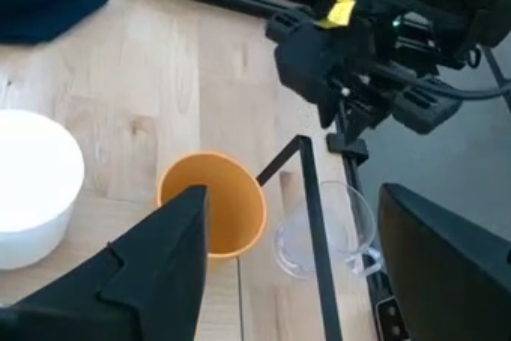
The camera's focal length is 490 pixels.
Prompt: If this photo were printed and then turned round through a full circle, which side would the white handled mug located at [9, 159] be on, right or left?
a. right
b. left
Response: b

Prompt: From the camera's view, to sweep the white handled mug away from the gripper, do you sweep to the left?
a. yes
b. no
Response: a

